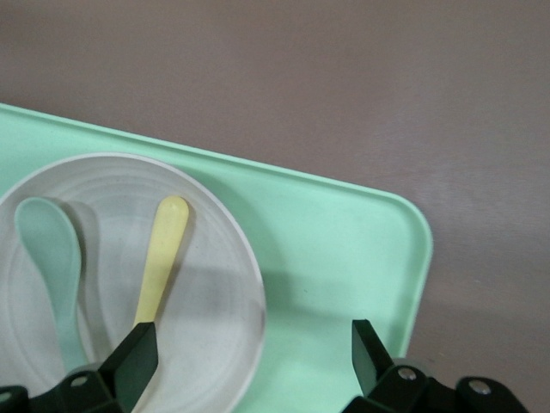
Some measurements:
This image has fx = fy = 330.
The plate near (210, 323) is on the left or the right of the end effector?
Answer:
left
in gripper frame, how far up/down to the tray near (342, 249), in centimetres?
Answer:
2.4 cm up
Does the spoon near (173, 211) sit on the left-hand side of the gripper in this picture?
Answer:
yes
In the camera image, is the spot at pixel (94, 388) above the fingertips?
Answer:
no
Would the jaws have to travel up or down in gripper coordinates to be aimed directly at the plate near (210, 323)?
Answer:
down
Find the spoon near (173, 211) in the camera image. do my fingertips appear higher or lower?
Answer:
lower
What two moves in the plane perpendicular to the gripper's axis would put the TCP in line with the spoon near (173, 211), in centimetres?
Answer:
5.6 cm left, 5.1 cm up
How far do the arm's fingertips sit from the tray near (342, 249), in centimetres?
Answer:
8.7 cm
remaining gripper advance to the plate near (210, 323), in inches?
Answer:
2.5 in
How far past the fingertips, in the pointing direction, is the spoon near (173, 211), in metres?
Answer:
0.058 m
